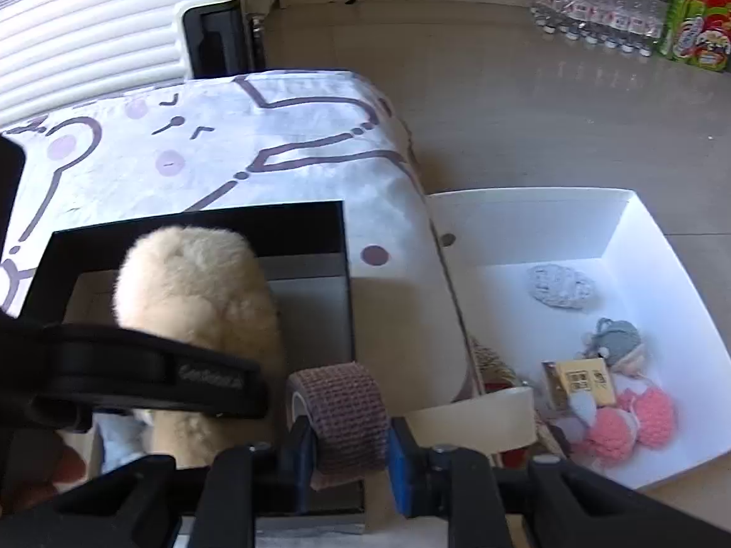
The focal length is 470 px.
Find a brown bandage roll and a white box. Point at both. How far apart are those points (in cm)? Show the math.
Brown bandage roll: at (339, 397), depth: about 13.4 cm
White box: at (601, 232), depth: about 51.0 cm
Gap across the image: about 32.9 cm
Depth gap = 51.0 - 13.4 = 37.6 cm
Straight-line distance = sqrt(gap across the image^2 + depth gap^2) = sqrt(32.9^2 + 37.6^2) = 50.0 cm
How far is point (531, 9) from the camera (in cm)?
110.3
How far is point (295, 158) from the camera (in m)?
0.401
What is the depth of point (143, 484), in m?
0.075
